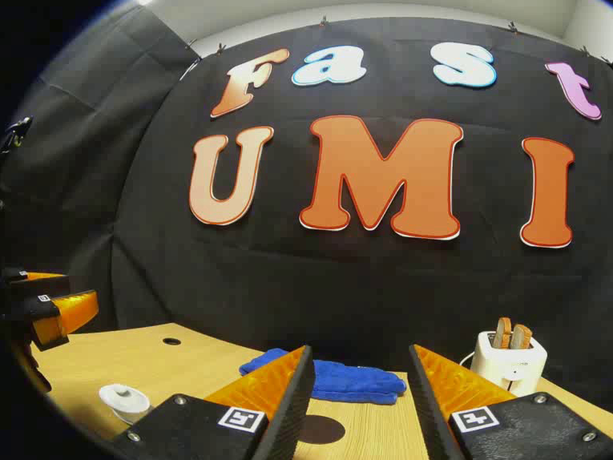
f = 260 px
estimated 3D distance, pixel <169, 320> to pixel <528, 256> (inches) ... 41.7
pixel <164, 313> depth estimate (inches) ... 29.6
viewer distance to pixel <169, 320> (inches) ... 29.9
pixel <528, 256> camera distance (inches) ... 15.0
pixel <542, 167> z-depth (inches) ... 14.7
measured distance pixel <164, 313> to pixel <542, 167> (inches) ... 46.8
